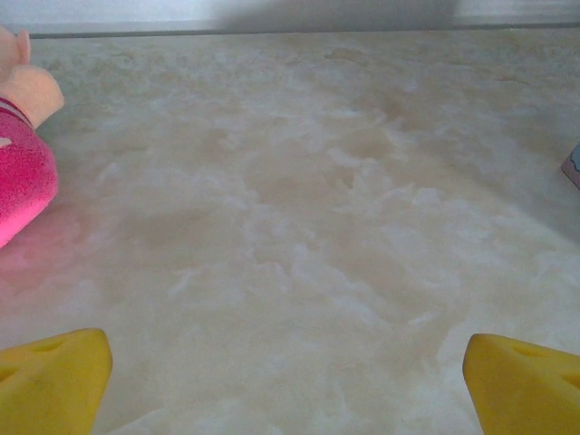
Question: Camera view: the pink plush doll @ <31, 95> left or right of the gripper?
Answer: Left

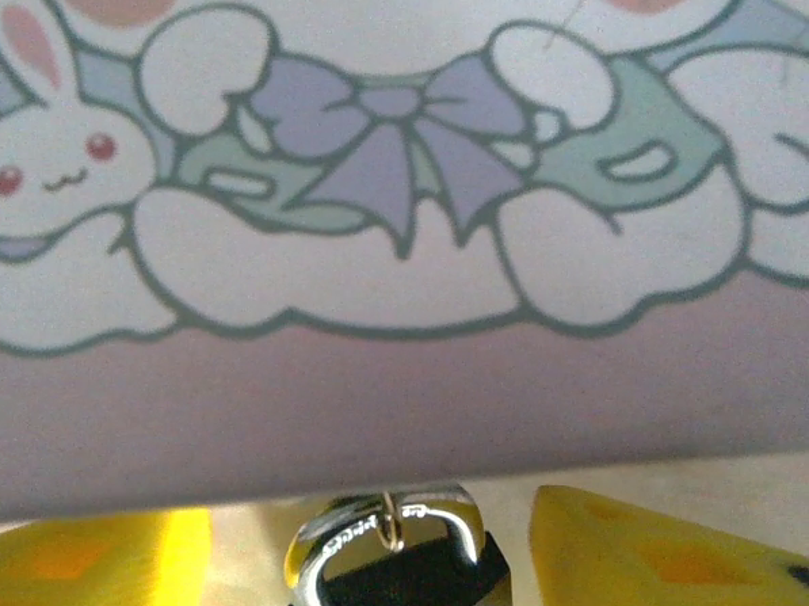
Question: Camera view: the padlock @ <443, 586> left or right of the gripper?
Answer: Right

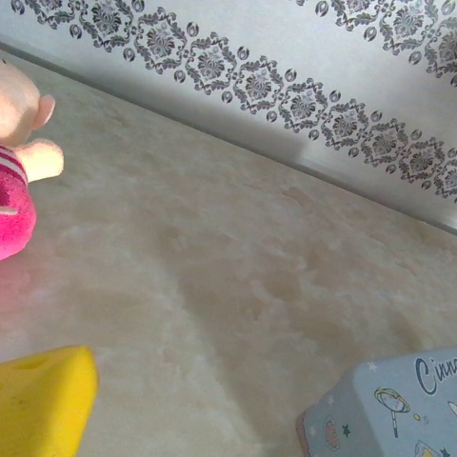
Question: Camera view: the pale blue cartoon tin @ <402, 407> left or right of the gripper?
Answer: Right

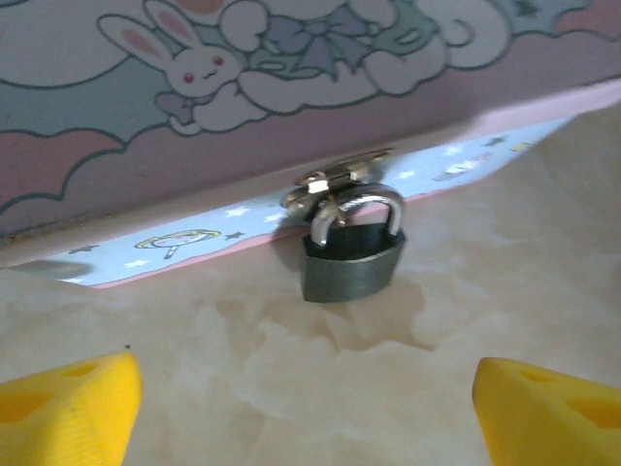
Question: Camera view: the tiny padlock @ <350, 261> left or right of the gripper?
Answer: Right

